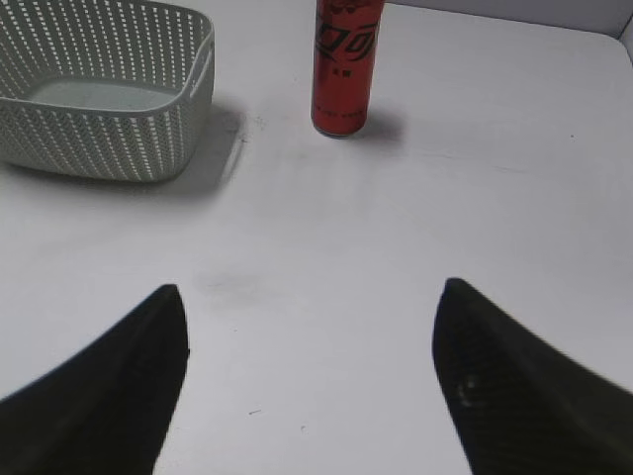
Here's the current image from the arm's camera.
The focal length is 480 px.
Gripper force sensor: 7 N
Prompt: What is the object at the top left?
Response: A grey plastic basket

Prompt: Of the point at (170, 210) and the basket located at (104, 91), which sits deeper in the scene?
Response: basket located at (104, 91)

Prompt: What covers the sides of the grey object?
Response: Holes

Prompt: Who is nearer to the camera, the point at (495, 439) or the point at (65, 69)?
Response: point at (495, 439)

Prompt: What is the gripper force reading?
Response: The gripper force sensor reads 7 N.

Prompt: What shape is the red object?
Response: A tall cylinder

